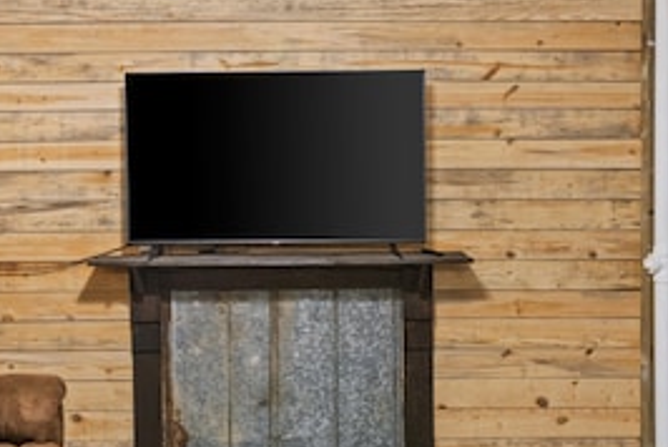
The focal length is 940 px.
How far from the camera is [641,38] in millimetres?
4364

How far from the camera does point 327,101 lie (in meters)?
4.21

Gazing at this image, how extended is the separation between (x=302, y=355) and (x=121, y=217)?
105 cm

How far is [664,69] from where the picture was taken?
4215 millimetres

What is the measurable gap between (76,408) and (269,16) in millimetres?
2018

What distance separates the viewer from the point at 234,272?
429cm

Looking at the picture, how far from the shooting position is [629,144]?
4.39 m

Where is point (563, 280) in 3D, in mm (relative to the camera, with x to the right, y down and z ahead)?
(1058, 258, 4413)

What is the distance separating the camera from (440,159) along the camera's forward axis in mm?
4354

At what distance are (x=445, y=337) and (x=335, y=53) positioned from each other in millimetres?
1403

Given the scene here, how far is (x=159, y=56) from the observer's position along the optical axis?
4283mm

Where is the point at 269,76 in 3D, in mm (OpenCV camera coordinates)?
(-289, -659, 4192)

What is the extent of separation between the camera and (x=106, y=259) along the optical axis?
4113 millimetres

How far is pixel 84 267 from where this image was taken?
4335 mm

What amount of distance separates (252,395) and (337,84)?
57.8 inches

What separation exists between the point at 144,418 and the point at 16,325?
0.73 metres

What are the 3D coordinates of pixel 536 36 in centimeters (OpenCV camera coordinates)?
(92, -86, 435)

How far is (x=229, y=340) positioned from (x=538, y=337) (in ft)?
4.69
